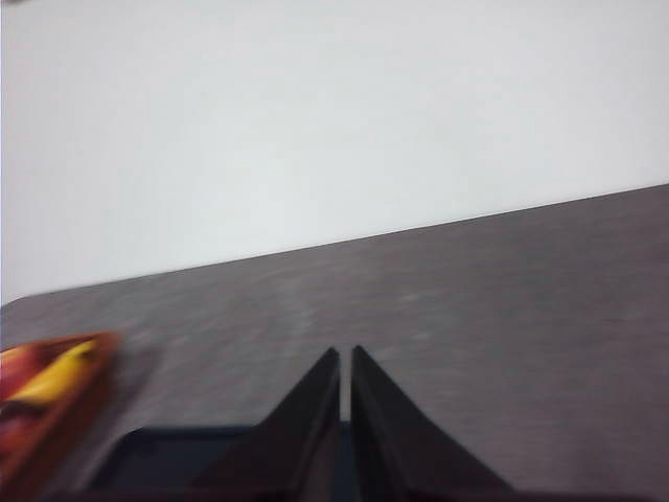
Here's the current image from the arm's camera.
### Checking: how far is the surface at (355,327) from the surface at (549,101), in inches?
16.0in.

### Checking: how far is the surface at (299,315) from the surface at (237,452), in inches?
21.5in.

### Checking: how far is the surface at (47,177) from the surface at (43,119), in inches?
4.0in.

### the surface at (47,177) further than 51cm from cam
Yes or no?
Yes.

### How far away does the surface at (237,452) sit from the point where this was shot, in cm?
7.6cm.

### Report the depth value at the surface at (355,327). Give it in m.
0.563m.

